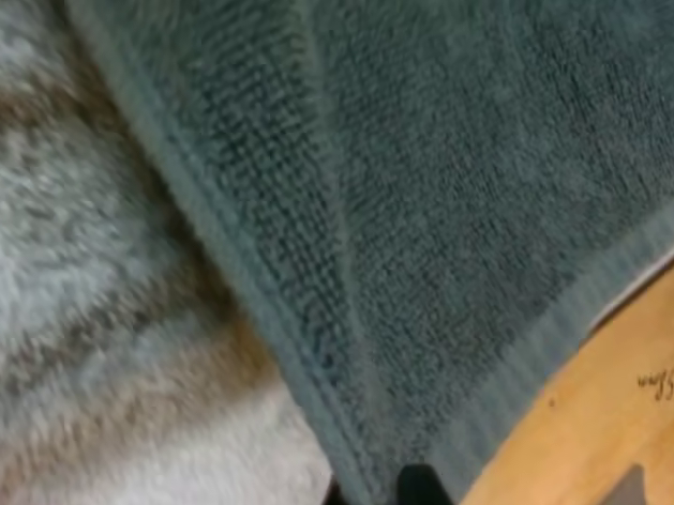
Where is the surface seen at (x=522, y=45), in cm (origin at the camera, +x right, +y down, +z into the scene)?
(4.3, -4.8, 15.1)

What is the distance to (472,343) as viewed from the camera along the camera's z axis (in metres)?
0.150

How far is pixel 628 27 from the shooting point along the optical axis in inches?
6.89

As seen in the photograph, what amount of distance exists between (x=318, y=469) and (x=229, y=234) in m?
0.108

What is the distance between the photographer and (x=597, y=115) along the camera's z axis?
17.2cm

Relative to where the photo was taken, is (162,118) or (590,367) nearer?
(162,118)

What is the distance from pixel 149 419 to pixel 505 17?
12.0 cm

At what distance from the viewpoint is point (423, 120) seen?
136 millimetres

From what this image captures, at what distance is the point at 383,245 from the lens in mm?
133

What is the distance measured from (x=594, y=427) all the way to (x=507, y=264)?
0.171 meters

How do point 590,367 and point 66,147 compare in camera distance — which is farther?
point 590,367

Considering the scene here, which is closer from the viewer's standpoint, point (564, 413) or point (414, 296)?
point (414, 296)

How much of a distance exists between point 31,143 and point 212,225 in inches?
1.79

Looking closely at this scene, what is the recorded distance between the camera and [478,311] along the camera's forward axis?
0.152 meters

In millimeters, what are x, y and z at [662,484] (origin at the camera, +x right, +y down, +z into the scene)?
(183, 130, 363)

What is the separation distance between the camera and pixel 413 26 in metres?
0.129

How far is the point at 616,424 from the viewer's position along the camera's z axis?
306 millimetres
